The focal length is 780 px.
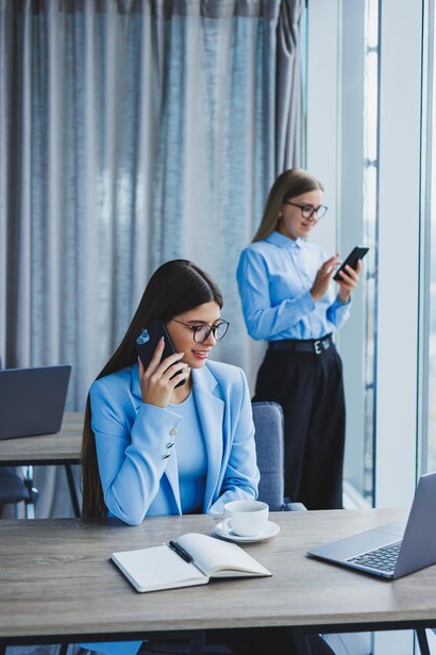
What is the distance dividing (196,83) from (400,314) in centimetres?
178

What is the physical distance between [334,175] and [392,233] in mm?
1348

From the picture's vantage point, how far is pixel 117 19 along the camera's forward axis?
3.76m

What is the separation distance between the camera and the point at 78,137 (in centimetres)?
378

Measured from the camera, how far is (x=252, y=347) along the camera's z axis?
3.90 metres

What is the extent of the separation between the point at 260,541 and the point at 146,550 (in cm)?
24

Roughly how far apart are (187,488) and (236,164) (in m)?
2.30

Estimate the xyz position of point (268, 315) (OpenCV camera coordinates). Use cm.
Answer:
(20, -5, 309)

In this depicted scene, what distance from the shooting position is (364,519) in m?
1.73

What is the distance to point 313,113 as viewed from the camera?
12.6ft

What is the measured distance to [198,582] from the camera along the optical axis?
1353mm

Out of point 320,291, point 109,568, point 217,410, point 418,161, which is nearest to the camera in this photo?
point 109,568

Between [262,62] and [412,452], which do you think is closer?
[412,452]

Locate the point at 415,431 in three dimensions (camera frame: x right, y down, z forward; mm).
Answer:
(662, 350, 2622)

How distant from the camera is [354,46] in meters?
3.64

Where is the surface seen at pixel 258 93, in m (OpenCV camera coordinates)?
(0.20, -1.15, 3.86)

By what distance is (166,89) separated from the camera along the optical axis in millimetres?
3805

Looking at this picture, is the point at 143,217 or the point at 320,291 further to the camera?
the point at 143,217

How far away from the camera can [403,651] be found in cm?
251

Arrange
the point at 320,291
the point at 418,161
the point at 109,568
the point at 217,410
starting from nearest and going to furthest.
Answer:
the point at 109,568 → the point at 217,410 → the point at 418,161 → the point at 320,291

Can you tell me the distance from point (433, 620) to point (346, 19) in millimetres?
3117

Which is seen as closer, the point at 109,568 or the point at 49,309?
the point at 109,568

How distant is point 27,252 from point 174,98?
1.03m
